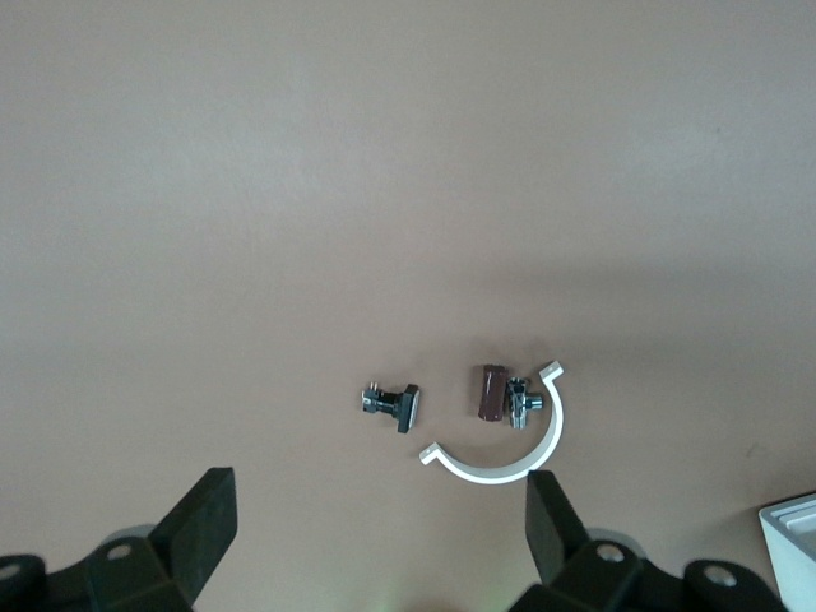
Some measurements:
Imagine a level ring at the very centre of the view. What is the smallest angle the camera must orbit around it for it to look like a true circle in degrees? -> 11°
